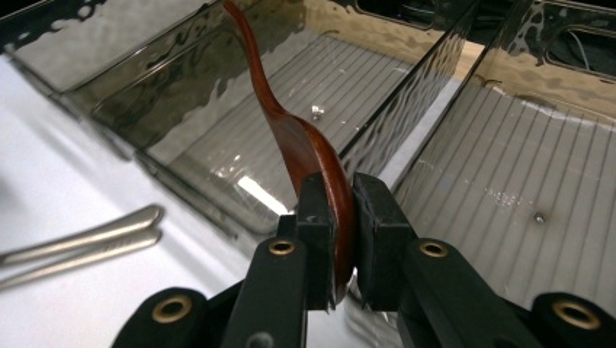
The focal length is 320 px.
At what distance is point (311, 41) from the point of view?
0.349 m

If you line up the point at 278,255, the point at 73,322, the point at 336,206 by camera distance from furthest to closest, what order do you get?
the point at 73,322, the point at 336,206, the point at 278,255

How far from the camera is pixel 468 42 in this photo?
0.278 m

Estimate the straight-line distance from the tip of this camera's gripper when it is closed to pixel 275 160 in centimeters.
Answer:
15.0

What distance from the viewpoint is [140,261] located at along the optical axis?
216 millimetres

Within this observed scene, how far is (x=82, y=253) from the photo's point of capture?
0.728 ft

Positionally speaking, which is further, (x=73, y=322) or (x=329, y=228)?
(x=73, y=322)

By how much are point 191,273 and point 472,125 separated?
243mm

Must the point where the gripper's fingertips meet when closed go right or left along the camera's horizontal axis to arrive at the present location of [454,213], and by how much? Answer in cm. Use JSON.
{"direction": "right", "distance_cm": 9.1}

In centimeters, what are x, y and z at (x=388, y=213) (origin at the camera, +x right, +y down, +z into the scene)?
(1.9, 1.0, 7.6)

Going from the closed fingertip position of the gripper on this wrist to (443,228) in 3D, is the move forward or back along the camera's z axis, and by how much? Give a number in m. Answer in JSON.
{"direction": "forward", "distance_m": 0.096}

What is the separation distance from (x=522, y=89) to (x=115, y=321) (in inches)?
14.12

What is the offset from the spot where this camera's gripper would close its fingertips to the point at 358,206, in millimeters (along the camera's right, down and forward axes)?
(5, 3, -24)

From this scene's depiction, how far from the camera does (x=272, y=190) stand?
240 millimetres

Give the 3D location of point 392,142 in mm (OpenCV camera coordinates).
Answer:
(62, -23, 230)

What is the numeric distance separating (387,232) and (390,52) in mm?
296

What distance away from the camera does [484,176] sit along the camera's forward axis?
0.229 metres

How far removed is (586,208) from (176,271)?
27.5cm

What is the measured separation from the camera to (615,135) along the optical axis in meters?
0.241

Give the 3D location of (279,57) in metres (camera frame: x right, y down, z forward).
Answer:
(-0.029, -0.120, 0.323)

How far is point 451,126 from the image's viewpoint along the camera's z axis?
256 mm

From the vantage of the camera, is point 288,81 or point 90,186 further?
point 288,81

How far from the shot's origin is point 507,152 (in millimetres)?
239

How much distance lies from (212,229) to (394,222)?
0.178 meters

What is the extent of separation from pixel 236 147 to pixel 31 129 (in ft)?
0.707

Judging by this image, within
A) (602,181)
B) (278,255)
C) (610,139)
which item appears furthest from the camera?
(610,139)

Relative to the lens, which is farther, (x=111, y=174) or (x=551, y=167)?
(x=111, y=174)
